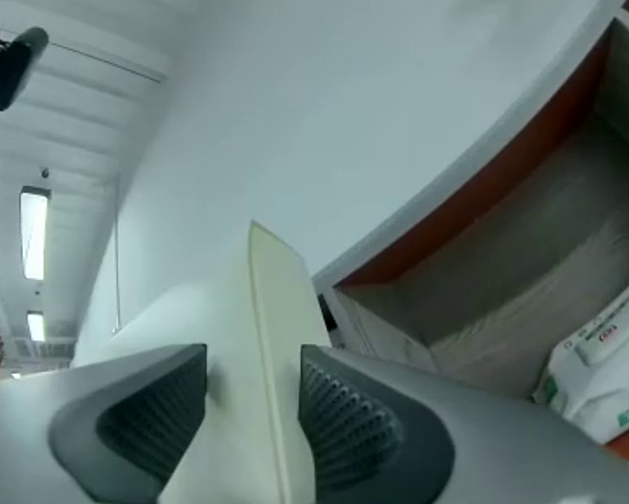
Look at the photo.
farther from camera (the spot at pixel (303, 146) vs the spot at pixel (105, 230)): spot at pixel (105, 230)
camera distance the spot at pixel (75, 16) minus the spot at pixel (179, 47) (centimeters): -44.6
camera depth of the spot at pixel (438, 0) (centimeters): 28.6
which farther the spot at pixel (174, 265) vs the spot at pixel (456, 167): spot at pixel (174, 265)
